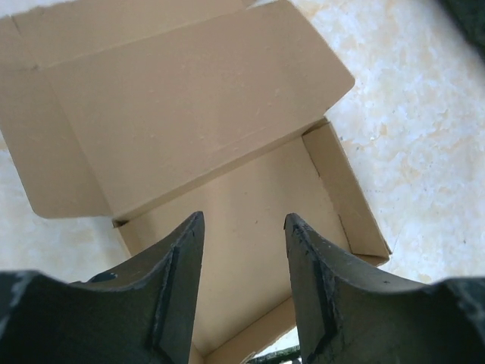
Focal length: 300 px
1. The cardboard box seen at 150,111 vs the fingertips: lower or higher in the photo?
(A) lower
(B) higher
B
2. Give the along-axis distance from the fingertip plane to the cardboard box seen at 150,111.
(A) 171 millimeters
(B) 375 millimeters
A
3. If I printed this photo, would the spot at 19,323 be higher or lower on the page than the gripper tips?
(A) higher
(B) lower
B
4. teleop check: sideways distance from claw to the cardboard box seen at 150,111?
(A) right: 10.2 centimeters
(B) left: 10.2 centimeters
B
